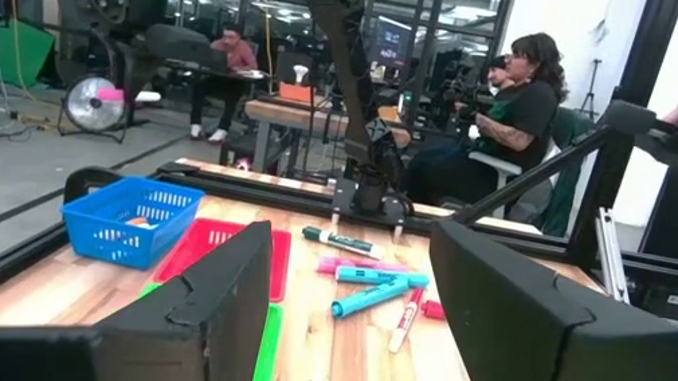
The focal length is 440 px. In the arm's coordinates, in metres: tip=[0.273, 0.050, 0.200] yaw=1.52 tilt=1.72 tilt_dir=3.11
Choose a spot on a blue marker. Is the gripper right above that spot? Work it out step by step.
Blue marker: at (388, 290)
Spot straight below the gripper: below the picture
Offset right in the picture: about 0.097 m
Offset up in the picture: about 0.365 m
Picture right, in the arm's axes = (cos(yaw), sin(yaw)) = (cos(1.52), sin(1.52)) = (0.051, 0.999)
Picture up, in the arm's axes = (-sin(yaw), cos(yaw)) = (-0.999, 0.051)
Move = offset right * picture right + offset up * picture up = 0.097 * (0.051, 0.999) + 0.365 * (-0.999, 0.051) = (-0.360, 0.116) m
Target = tip + move = (0.273, 0.050) + (-0.360, 0.116) = (-0.087, 0.166) m
Length of the move = sqrt((-0.360)^2 + 0.116^2) = 0.378 m
Lined up (within 0.02 m)? 0.378 >= 0.02, so no
